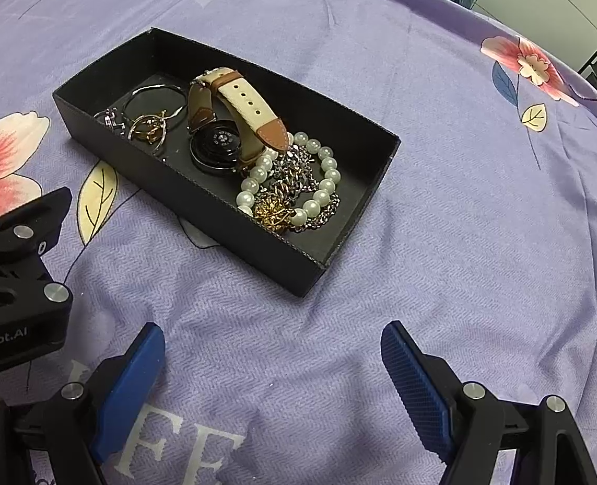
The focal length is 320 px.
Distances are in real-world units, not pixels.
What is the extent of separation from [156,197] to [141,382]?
114 millimetres

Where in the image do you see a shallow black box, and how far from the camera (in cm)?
(194, 190), 13.6 cm

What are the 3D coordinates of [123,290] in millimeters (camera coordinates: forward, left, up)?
(144, 88, -25)

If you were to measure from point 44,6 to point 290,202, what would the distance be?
0.427 metres

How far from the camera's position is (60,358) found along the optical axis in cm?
12.2

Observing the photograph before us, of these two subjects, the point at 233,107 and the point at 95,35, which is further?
the point at 95,35

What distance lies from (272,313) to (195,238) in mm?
58

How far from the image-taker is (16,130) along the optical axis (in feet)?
0.537

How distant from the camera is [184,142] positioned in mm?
192

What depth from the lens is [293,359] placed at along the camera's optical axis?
146mm

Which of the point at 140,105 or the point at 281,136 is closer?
the point at 281,136

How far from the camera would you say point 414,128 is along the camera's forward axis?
0.232m

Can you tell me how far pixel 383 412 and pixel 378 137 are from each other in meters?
0.146

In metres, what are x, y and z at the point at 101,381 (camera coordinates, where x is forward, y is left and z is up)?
(0.070, 0.053, -0.039)

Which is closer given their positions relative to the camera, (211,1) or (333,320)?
(333,320)

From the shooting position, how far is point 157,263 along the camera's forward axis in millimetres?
155

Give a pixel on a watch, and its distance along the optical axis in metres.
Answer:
[220, 146], 0.183 metres

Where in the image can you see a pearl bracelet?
(319, 200)

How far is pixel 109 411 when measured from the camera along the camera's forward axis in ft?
0.204

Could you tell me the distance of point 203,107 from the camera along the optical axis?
18.1cm
